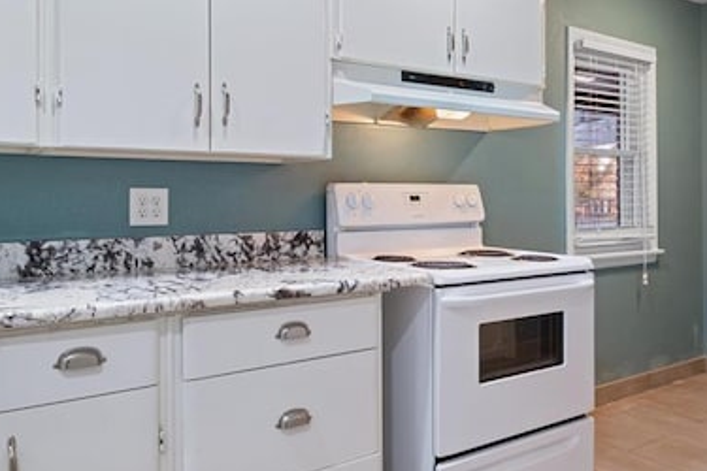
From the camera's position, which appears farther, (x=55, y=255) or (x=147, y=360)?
(x=55, y=255)

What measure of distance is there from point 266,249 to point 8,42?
107 centimetres

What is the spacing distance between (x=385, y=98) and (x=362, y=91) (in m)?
0.08

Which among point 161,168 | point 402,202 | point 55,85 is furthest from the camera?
point 402,202

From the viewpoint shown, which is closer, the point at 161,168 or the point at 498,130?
the point at 161,168

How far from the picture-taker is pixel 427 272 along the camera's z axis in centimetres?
197

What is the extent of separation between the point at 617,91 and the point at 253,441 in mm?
3020

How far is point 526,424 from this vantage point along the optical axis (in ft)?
7.16

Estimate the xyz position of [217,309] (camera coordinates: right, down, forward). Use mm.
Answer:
(-338, 182, 1573)

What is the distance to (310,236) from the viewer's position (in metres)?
2.41

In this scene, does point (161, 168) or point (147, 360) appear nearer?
point (147, 360)

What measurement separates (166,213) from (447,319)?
0.99 meters

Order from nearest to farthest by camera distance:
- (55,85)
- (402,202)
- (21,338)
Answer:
(21,338) < (55,85) < (402,202)

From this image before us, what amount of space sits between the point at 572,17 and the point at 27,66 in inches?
108

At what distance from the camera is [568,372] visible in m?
2.28

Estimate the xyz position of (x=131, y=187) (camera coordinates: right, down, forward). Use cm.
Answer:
(-72, -16, 203)

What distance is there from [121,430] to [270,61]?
115 cm

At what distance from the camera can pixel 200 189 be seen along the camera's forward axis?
2164mm

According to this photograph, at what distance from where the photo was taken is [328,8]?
2.07 metres

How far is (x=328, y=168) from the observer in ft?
8.10

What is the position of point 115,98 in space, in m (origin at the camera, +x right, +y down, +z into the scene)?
(-0.66, -0.38, 1.71)

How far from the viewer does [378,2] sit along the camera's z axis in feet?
7.11

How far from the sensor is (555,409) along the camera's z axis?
2261mm
